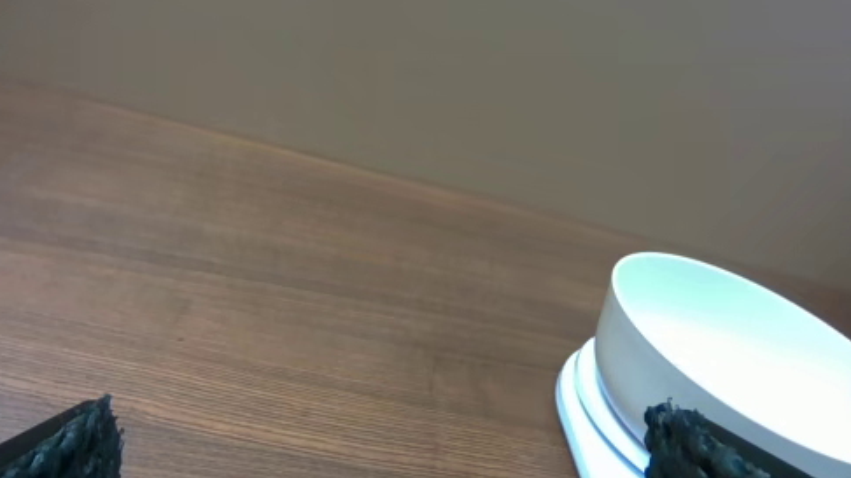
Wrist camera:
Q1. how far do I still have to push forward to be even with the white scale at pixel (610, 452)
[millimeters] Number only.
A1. 159

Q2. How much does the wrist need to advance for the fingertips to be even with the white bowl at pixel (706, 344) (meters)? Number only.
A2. 0.244

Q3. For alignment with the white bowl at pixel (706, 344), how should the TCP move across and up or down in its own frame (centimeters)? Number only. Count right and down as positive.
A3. [+21.3, +16.5]

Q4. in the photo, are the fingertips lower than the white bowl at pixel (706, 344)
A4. yes

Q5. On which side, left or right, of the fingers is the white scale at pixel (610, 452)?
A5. right

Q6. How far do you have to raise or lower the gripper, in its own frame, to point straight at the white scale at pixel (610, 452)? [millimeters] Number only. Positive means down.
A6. +175

